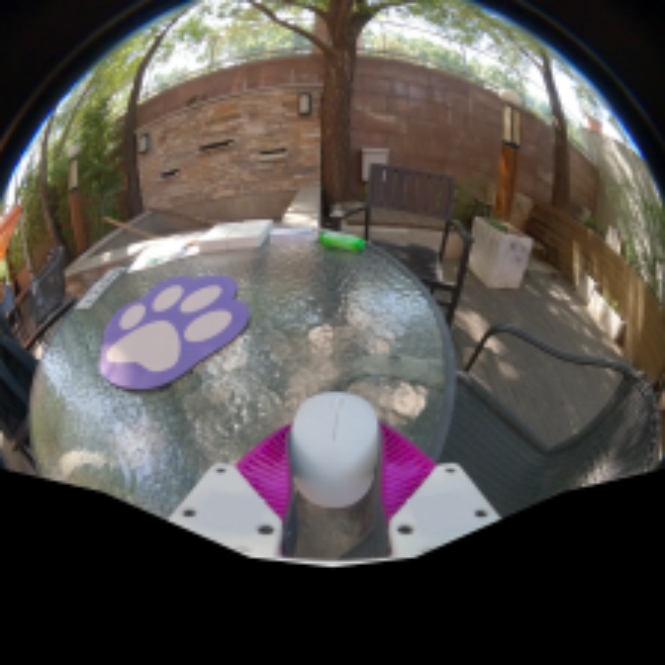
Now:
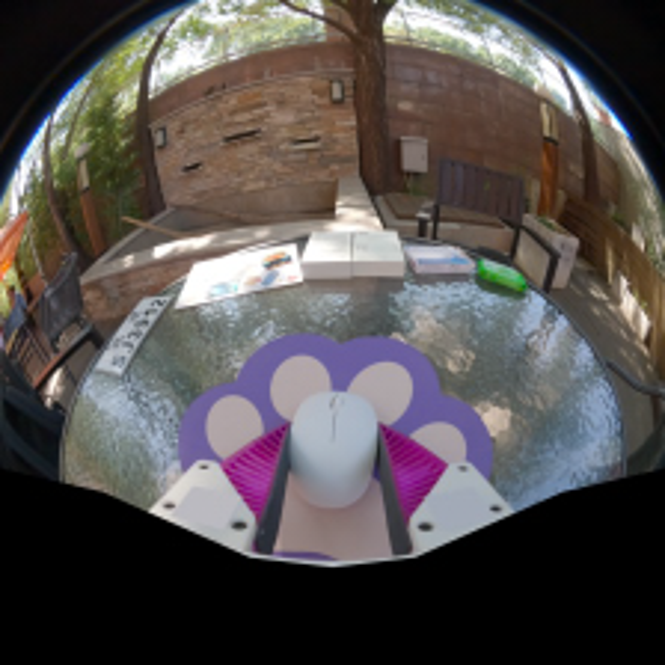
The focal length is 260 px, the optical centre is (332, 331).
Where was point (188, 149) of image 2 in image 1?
[168, 156]
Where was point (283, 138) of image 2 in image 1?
[252, 148]
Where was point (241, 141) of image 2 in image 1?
[215, 150]
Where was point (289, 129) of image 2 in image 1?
[258, 140]
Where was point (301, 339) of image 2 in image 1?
[179, 279]
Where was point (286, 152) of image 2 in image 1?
[254, 162]
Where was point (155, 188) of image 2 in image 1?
[136, 191]
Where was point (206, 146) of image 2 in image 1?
[183, 154]
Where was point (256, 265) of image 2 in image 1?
[178, 247]
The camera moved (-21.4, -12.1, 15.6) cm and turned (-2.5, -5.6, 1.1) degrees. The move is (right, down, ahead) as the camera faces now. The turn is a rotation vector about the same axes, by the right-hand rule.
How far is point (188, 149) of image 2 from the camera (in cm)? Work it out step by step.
Match in image 1: (168, 156)
Lens distortion: too large to triangulate
Depth by eye ~ 221.3 cm
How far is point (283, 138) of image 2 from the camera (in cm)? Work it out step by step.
Match in image 1: (252, 148)
Lens distortion: too large to triangulate
Depth by eye ~ 225.7 cm
